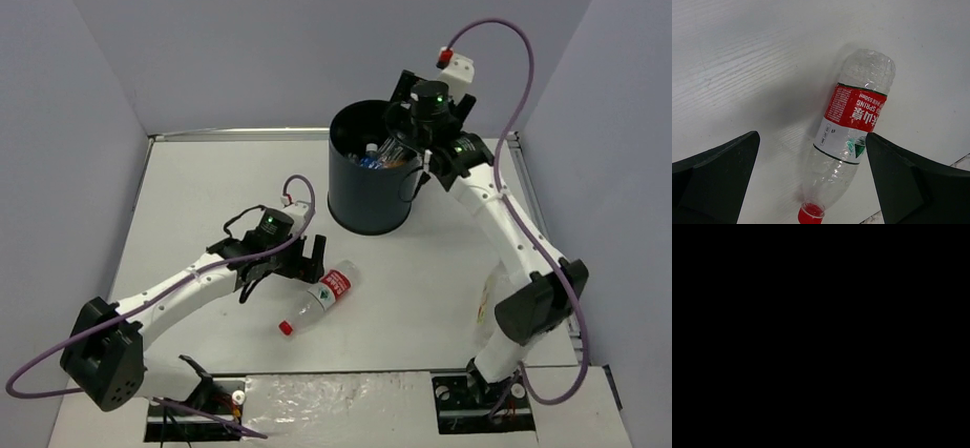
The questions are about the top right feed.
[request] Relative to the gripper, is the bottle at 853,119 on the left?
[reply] nope
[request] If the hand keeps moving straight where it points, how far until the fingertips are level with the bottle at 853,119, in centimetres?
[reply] 4.0 cm
